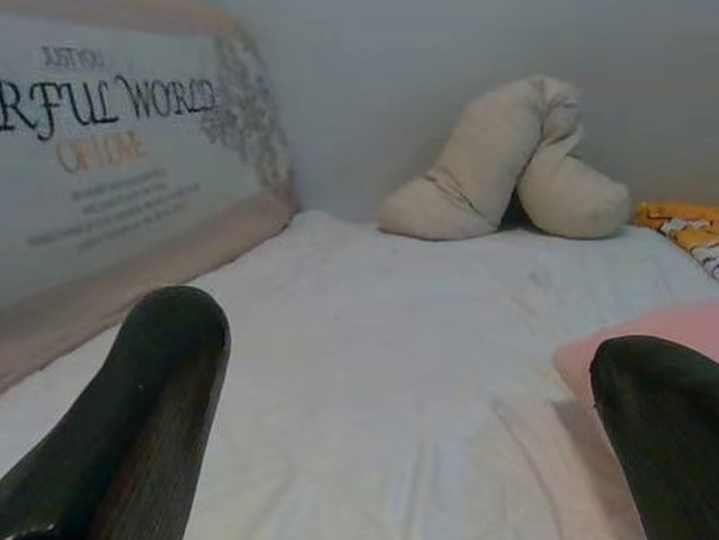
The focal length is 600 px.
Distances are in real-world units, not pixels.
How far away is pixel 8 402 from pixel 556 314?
61.9cm

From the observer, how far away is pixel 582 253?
1000mm

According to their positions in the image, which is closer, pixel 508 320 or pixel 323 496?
pixel 323 496

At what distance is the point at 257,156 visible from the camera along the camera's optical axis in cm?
123.0

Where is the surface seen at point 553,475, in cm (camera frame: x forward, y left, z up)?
(42.8, -14.2, -15.1)

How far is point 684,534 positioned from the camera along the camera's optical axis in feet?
0.24

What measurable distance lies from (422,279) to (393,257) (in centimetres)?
12.9

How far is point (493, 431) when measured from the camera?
0.49m

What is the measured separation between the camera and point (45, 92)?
749mm

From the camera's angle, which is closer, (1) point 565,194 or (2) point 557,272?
(2) point 557,272

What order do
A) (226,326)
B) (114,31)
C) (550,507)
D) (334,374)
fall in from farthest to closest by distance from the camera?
(114,31)
(334,374)
(550,507)
(226,326)

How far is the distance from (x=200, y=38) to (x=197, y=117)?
0.17 m

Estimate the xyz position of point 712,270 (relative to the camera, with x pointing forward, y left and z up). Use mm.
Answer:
(874, -523, -2)

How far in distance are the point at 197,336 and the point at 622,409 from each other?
6.7 centimetres

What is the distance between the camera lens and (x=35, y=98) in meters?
0.73

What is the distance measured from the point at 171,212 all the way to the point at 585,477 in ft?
2.40

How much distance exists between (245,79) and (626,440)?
4.116 ft

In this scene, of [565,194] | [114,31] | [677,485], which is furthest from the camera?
[565,194]

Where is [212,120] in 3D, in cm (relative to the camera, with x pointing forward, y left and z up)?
(109.4, 26.8, 26.9)

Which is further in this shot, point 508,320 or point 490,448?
point 508,320

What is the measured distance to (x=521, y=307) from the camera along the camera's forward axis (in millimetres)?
773

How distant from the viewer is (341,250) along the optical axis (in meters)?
1.06

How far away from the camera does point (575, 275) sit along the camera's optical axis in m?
0.89
